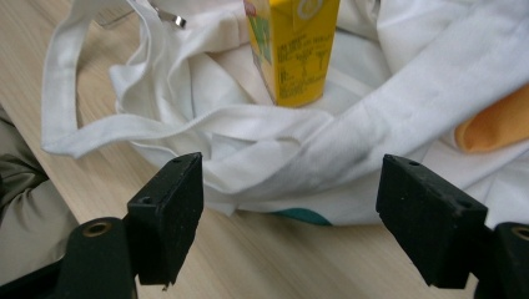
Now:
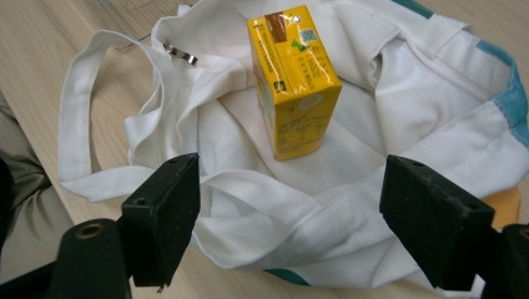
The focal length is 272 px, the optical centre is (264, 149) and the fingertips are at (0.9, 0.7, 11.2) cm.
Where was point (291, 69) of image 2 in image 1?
out of view
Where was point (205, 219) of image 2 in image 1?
[207, 164]
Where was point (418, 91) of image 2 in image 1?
[424, 15]
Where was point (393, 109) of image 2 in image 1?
[398, 37]
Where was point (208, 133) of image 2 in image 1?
[203, 92]
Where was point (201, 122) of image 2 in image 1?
[195, 81]
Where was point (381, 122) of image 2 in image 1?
[386, 55]
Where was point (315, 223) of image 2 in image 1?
[328, 135]
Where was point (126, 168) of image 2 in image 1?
[113, 117]
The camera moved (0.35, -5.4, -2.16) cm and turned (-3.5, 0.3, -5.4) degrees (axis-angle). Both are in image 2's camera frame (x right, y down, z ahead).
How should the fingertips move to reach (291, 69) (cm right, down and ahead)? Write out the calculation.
In image 1: out of view, so can't triangulate
Depth: about 15.6 cm
Right of the camera = (x - centre x) * depth / focal length = (291 - 264) * 15.6 / 272 = 1.5 cm
Down from the camera = (y - centre y) * depth / focal length = (69 - 149) * 15.6 / 272 = -4.6 cm
From the fingertips = (right, down, depth) - fingertips = (1.5, -4.6, 15.6) - (0.9, 0.7, 11.2) = (0.6, -5.3, 4.4) cm
Between the fingers? no
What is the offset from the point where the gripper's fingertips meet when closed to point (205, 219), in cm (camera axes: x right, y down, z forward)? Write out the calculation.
In image 1: (207, 164)
Lens distortion: small
Corrected for the turn = (207, 164) rotated by (3.5, -0.3, 5.4) degrees = (205, 142)
Disparity in y = 142 - 219 = -77 px
Pixels from centre = 142 - 149 = -7 px
Depth = (focal length * move down - pixels from centre * move ahead) / disparity = (272 * (-5.4) - (-7) * (-2.16)) / (-77) = (-1468.8 - 15.12) / (-77) = -1483.92 / (-77) = 19.3 cm
Right of the camera = (x - centre x) * depth / focal length = (205 - 264) * 19.3 / 272 = -4.2 cm
Down from the camera = (y - centre y) * depth / focal length = (219 - 149) * 19.3 / 272 = 5.0 cm
From the fingertips = (right, down, depth) - fingertips = (-4.2, 5.0, 19.3) - (0.9, 0.7, 11.2) = (-5.1, 4.3, 8.1) cm
Between the fingers? no
